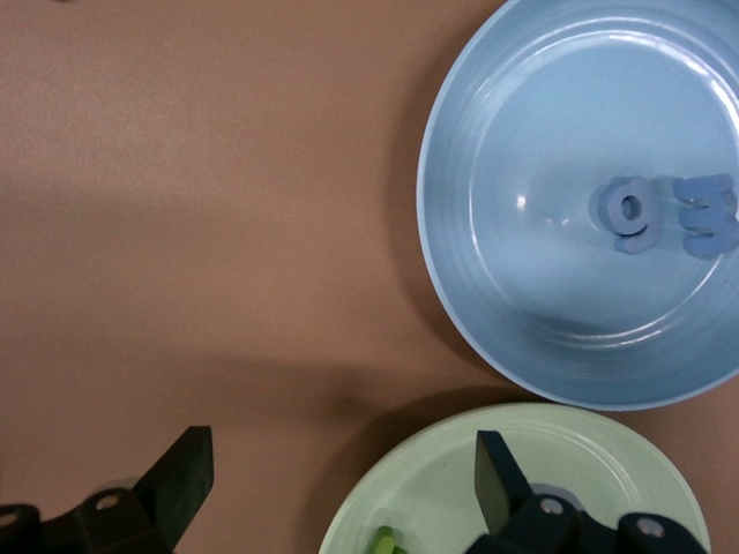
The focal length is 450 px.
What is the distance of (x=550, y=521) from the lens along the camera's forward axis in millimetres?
99

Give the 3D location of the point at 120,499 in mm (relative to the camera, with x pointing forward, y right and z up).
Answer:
(105, -60, -52)

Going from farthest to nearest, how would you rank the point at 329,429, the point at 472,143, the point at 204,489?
the point at 329,429 > the point at 472,143 > the point at 204,489

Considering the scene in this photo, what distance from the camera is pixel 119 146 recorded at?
0.20 metres

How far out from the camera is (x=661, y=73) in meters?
0.21

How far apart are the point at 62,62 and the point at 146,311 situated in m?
0.11

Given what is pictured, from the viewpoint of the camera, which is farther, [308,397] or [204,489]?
[308,397]

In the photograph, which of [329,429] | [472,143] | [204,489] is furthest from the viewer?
[329,429]

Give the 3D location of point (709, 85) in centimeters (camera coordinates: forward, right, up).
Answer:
(21.0, 15.9, 9.3)

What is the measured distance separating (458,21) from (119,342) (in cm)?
21.8

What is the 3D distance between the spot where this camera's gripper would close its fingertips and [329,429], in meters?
0.06

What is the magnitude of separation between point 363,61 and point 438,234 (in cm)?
8.6

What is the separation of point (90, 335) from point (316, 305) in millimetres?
108

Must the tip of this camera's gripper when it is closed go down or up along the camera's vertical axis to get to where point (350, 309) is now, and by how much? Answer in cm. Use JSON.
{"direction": "up", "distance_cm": 4.9}

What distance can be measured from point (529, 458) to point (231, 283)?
174mm

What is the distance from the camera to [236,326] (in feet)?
0.70

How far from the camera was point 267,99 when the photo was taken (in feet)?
0.66

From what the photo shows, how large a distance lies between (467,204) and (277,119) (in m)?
0.10

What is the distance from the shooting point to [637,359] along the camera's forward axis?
221 mm

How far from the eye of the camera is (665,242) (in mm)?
221

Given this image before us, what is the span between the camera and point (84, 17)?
192 millimetres

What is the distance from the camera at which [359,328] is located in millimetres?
219

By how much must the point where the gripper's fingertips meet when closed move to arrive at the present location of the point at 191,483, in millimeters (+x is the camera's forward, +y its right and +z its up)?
(-31, -44, 2)

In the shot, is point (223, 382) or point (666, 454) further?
point (666, 454)

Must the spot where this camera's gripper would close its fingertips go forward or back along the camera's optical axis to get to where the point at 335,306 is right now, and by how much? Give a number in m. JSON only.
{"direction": "forward", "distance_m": 0.052}

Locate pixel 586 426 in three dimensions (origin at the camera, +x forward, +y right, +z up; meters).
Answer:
(0.215, 0.103, -0.070)
